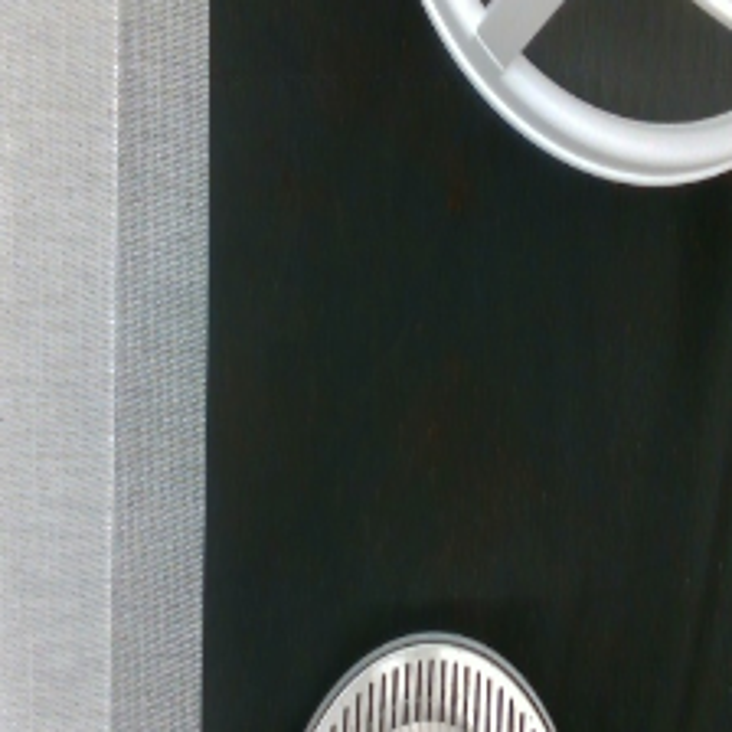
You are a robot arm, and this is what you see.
camera range to the spot at pixel 305,299 = 39.6 centimeters
camera range to the spot at pixel 76,517 = 37.9 centimeters
camera range to the spot at pixel 629,602 = 41.9 centimeters
camera range to the spot at pixel 102,563 = 38.0 centimeters
camera range to the spot at pixel 570,263 = 41.7 centimeters
camera range to the spot at pixel 570,230 = 41.7 centimeters
